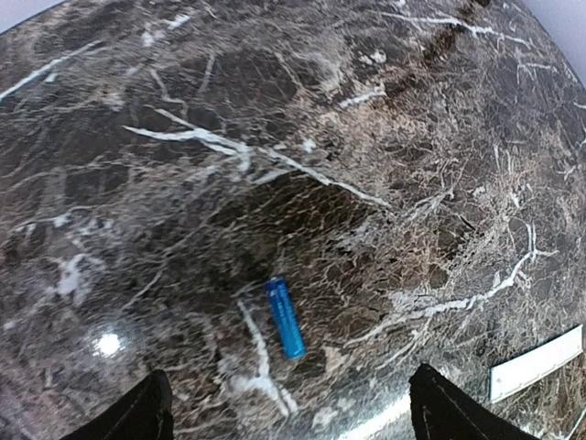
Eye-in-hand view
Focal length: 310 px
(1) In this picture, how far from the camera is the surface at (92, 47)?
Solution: Its depth is about 178 millimeters.
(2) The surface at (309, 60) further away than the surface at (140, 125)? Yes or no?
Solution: yes
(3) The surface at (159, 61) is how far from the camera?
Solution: Roughly 184 millimeters from the viewpoint.
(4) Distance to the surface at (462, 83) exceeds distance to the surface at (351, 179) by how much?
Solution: 47 millimeters farther.
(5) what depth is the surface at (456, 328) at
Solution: It's roughly 179 millimeters from the lens.
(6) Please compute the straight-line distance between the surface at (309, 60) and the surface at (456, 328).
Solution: Straight line: 211 millimeters.
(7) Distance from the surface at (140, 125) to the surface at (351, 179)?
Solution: Around 133 millimeters.
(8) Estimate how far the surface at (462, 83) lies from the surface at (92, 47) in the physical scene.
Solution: Roughly 310 millimeters.
